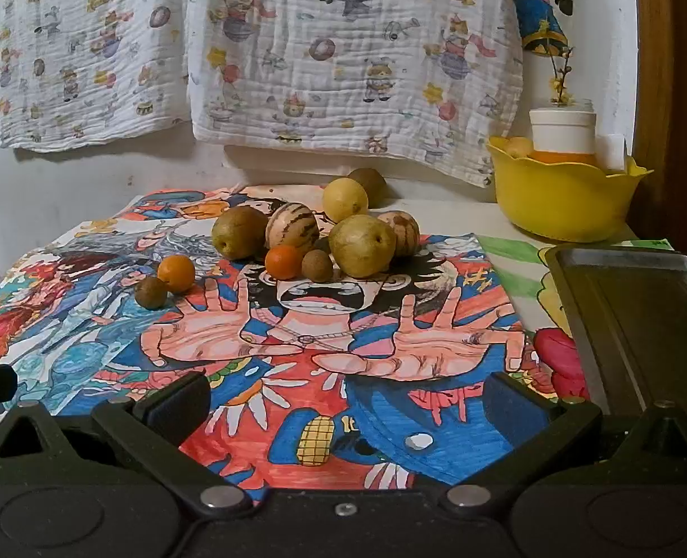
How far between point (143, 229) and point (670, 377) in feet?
1.838

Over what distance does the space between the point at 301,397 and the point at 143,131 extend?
1.787ft

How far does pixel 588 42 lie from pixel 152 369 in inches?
26.03

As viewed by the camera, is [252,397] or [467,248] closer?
[252,397]

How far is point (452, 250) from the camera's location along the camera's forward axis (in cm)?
42.3

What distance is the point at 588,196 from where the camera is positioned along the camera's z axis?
1.234 ft

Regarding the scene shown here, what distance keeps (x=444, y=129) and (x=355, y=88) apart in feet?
0.436

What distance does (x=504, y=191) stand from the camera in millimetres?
462

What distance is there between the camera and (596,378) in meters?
0.210

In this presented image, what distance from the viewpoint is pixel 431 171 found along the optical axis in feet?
1.912

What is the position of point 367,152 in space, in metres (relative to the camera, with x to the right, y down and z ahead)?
(0.033, -0.176, 0.563)

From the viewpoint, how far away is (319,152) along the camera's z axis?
57.7cm

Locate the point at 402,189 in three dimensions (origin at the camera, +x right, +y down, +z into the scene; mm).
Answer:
(86, -131, 599)

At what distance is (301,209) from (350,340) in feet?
0.527

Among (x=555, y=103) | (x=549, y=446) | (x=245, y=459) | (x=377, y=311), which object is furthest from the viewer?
(x=555, y=103)

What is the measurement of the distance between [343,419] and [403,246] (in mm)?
217

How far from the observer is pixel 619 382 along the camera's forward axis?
223mm

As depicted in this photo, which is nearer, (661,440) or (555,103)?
(661,440)

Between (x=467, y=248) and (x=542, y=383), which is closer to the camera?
(x=542, y=383)

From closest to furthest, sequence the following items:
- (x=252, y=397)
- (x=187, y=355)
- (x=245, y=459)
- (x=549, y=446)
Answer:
(x=549, y=446) → (x=245, y=459) → (x=252, y=397) → (x=187, y=355)

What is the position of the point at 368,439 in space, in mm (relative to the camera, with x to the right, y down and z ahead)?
(12, 78, 192)

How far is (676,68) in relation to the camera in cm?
33.7

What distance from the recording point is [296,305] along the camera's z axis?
322 millimetres
